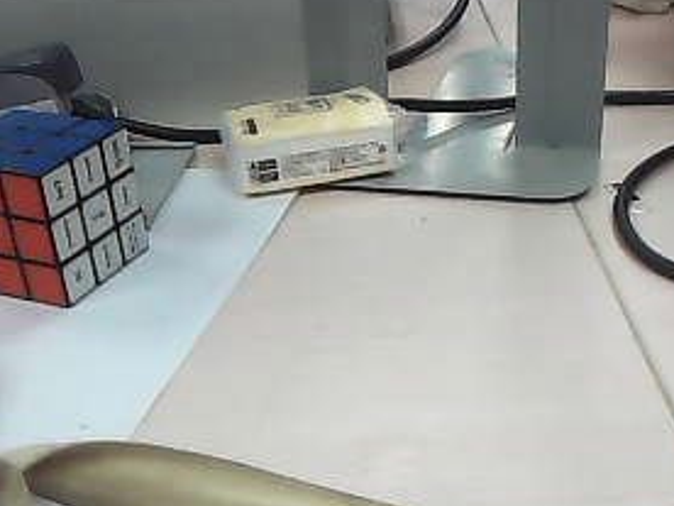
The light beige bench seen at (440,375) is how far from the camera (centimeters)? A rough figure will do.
approx. 40cm

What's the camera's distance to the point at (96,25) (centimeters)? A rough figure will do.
approx. 59cm

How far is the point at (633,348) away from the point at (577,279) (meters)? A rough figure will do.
approx. 0.06m

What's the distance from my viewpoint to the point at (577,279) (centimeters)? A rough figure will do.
approx. 45cm

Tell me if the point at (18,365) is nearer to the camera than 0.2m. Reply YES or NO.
NO

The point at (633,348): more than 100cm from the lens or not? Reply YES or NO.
NO

